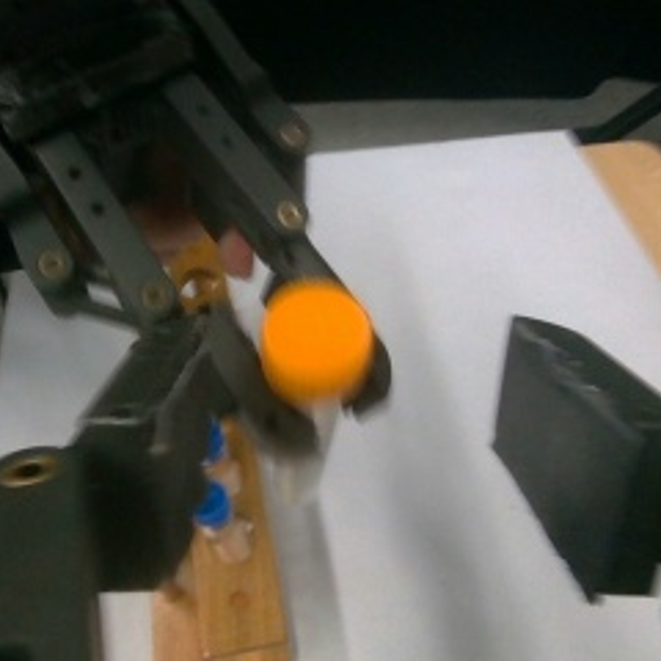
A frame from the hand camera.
> Please work out how wide the orange cap at (x=315, y=329) is. Give it in inches. Number only.
0.8
